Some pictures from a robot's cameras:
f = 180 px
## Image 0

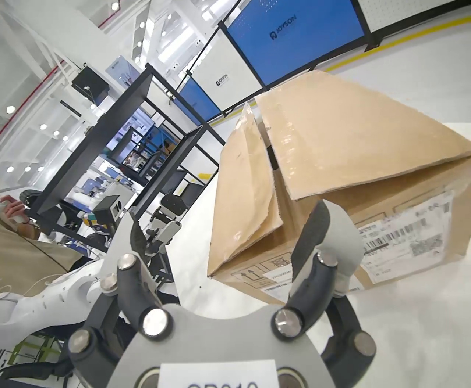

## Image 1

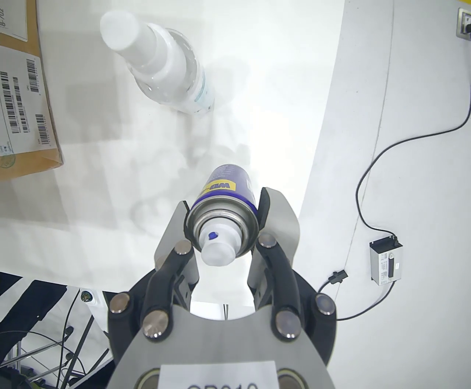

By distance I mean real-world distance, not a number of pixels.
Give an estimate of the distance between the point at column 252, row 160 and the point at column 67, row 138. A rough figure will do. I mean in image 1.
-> 0.2 meters
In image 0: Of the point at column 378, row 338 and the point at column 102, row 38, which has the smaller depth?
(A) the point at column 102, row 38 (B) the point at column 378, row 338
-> (B)
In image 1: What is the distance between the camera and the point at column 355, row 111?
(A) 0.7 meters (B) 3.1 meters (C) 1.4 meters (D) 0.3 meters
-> (A)
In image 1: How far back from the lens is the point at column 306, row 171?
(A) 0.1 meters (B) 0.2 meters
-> (B)
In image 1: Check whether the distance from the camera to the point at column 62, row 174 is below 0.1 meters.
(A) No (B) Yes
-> (A)
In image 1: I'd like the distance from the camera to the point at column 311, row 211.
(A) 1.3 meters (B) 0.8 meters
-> (B)
